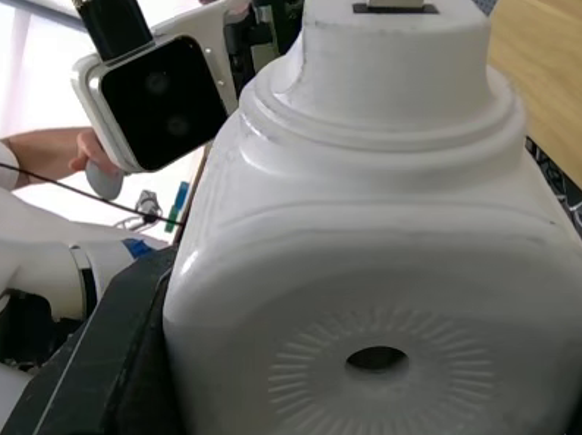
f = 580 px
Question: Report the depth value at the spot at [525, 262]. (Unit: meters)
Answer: 0.063 m

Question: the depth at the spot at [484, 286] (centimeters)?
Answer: 6.5 cm

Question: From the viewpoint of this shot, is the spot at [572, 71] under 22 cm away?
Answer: no

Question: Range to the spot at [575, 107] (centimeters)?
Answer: 46.7 cm

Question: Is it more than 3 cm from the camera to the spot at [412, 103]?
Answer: yes

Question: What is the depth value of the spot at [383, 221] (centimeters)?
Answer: 6.3 cm

